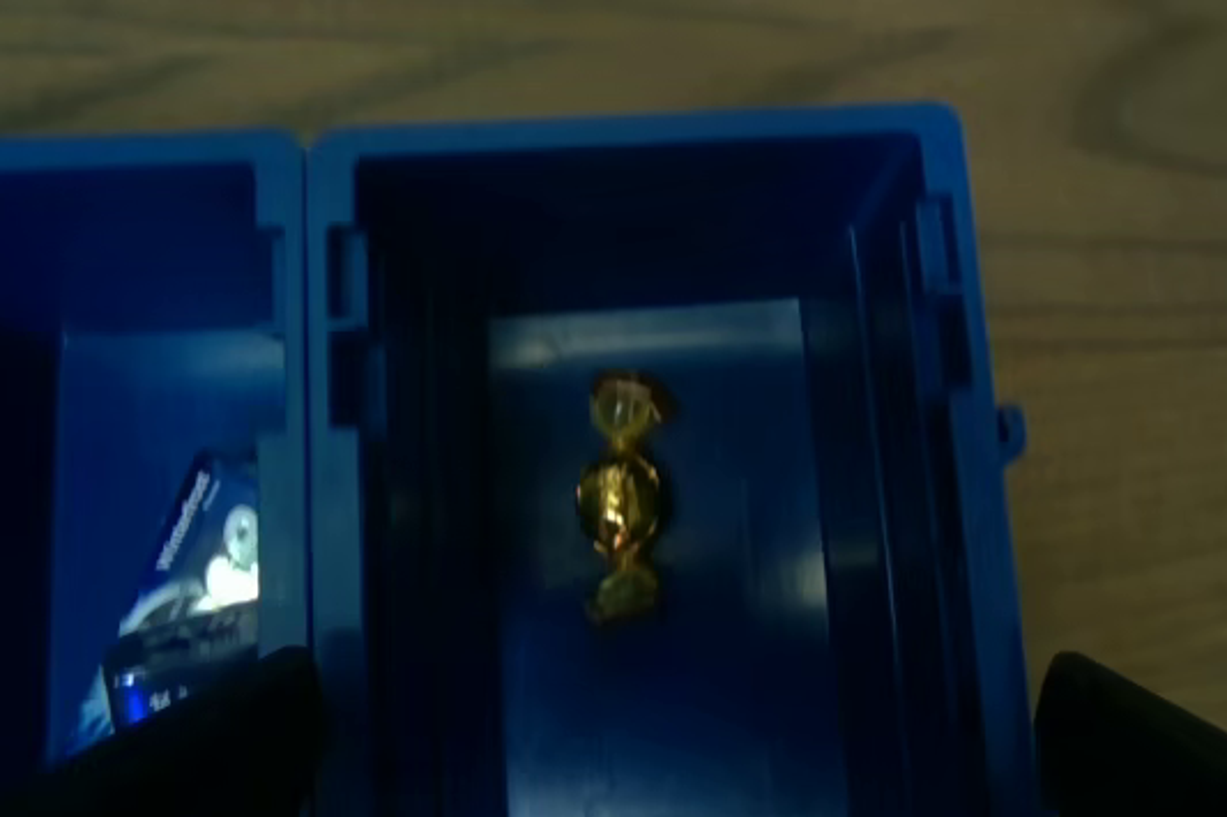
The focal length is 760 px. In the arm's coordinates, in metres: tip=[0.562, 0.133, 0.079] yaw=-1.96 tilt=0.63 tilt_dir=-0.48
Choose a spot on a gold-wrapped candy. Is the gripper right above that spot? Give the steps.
Gold-wrapped candy: at (625, 507)
Spot straight below the gripper: (666, 595)
Error right in the image: about -0.010 m
Error up in the image: about 0.020 m
Image right, in the arm's axes = (cos(yaw), sin(yaw)) = (cos(-1.96), sin(-1.96)) = (-0.379, -0.925)
Image up, in the arm's axes = (-sin(yaw), cos(yaw)) = (0.925, -0.379)
Move = error right * image right + error up * image up = -0.010 * (-0.379, -0.925) + 0.020 * (0.925, -0.379) = (0.022, 0.002) m
Goal = tip + move = (0.562, 0.133) + (0.022, 0.002) = (0.584, 0.135) m
Length of the move = sqrt(0.022^2 + 0.002^2) = 0.022 m
Lined up (within 0.02 m)? 0.022 >= 0.02, so no
